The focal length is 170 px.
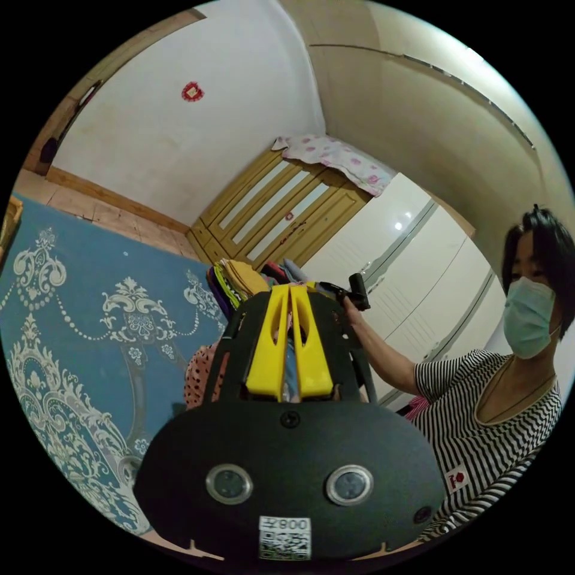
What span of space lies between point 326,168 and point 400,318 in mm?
2388

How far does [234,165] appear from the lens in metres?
2.38

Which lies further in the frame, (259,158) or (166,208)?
(259,158)

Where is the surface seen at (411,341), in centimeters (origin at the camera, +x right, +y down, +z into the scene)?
(141.3, 57.9, 162.2)

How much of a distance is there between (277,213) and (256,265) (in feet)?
2.77

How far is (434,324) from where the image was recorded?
5.021ft

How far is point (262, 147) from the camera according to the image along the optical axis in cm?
239.8

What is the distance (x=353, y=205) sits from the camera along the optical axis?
79.34 inches

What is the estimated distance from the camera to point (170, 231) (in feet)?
7.68

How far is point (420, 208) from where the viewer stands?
1.64 m

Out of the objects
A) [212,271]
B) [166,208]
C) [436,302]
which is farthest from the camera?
[166,208]

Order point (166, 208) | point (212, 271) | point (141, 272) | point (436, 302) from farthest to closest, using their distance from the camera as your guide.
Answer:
1. point (166, 208)
2. point (436, 302)
3. point (212, 271)
4. point (141, 272)

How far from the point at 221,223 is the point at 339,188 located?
197.9cm

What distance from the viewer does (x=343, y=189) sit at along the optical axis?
2070 mm

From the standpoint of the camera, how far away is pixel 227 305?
102.3cm

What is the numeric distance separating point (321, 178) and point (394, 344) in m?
2.48

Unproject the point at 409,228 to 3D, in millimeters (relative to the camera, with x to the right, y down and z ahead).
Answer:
(1465, -780, 1671)

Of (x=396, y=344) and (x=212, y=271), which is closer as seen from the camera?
(x=212, y=271)

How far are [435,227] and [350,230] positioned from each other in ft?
3.80

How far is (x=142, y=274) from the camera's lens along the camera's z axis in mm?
616

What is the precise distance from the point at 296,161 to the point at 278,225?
1.27 m

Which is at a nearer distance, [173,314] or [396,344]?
[173,314]

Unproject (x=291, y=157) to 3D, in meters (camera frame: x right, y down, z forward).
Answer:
(0.003, -2.252, 2.293)
